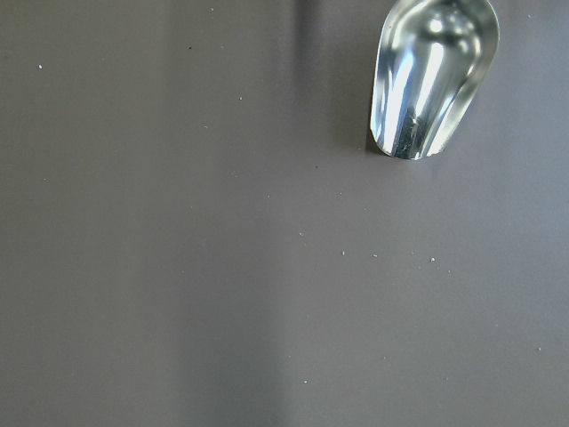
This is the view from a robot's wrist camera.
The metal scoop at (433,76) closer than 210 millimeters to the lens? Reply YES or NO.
NO.

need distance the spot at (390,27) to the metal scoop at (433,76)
57 millimeters.

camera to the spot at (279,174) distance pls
385 millimeters.

